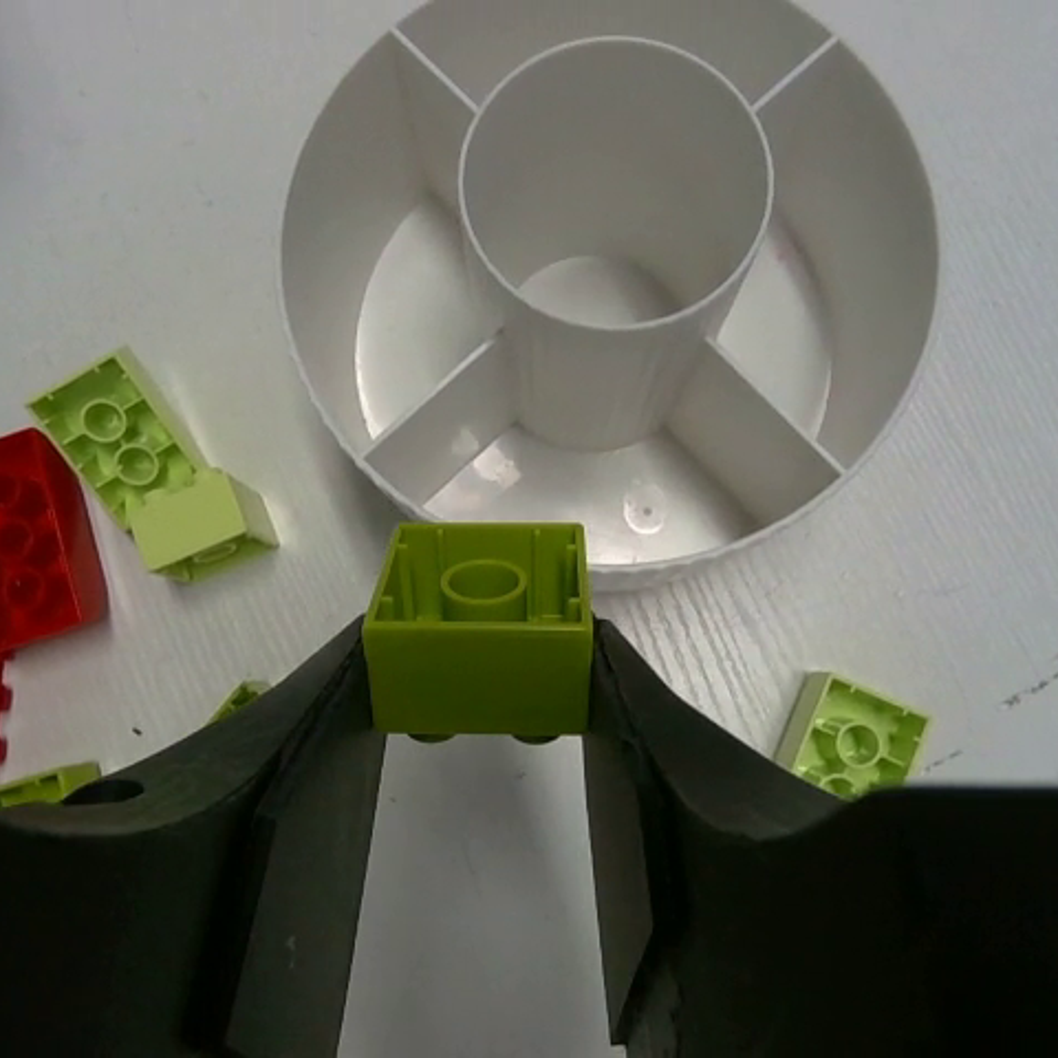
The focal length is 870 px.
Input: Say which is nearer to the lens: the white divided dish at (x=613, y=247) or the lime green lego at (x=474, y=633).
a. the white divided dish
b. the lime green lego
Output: b.
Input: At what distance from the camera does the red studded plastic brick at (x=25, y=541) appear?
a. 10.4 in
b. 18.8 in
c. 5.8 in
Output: a.
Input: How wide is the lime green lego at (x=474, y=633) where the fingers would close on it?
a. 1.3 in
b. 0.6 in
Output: a.
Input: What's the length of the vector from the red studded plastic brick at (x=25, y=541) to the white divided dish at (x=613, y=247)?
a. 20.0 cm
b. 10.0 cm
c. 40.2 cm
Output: a.
